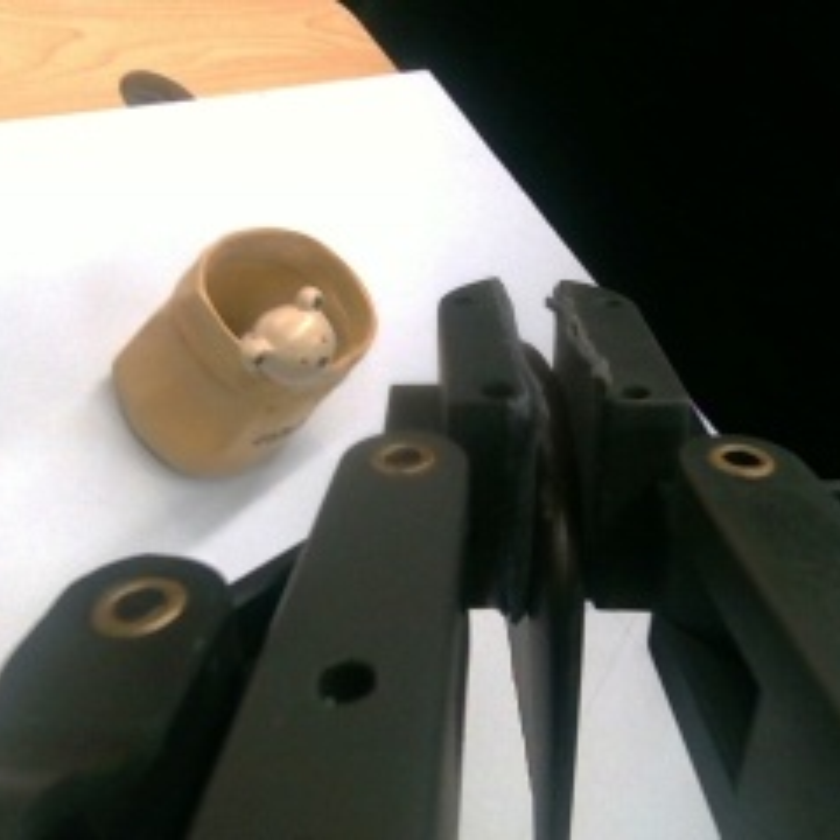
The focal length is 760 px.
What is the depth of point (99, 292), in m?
0.328
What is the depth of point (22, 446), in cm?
27.7
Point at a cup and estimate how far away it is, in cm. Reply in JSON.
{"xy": [236, 358], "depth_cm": 26.4}
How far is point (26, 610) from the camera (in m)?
0.252
